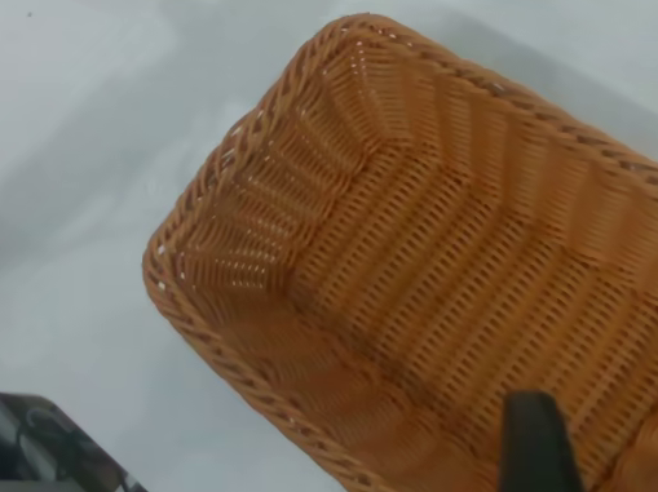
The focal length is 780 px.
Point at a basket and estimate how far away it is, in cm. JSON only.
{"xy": [482, 309], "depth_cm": 44.3}
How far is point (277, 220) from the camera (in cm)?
46.8
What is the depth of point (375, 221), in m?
0.473
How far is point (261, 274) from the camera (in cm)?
47.2
